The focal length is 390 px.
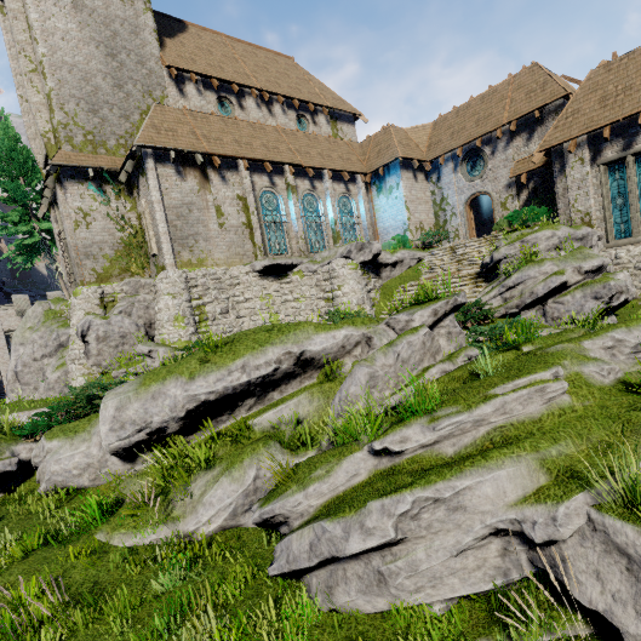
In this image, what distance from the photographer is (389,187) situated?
88.1 feet

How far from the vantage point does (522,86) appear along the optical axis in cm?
2299

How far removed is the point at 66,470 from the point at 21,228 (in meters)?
23.0

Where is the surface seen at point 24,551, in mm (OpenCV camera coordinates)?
(-5856, 4614, 7661)

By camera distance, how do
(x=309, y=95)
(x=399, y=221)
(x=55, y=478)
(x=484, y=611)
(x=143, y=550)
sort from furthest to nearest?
(x=309, y=95)
(x=399, y=221)
(x=55, y=478)
(x=143, y=550)
(x=484, y=611)

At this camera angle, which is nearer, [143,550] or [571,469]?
[571,469]

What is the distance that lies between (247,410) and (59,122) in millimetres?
18726

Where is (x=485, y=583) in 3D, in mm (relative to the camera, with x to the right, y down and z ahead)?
(1994, 3184, 4416)

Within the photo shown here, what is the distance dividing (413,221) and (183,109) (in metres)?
15.1

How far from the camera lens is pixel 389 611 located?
4.92 metres

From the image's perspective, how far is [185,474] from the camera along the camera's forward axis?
823 centimetres

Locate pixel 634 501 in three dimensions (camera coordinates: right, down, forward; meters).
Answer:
(3.12, 1.80, 3.62)

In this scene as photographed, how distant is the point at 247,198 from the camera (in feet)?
71.5

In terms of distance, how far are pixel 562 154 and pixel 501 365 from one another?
16.6 metres

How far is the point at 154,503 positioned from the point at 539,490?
24.5 feet

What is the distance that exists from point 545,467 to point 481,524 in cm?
100

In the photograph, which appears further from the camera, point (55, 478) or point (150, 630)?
point (55, 478)

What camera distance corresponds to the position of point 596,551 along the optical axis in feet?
12.1

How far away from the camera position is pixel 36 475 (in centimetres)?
1052

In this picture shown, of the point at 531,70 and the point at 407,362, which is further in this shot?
the point at 531,70

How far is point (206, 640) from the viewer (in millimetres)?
4972

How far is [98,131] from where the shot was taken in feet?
68.3

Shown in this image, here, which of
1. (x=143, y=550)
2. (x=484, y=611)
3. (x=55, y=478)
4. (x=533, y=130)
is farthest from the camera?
(x=533, y=130)
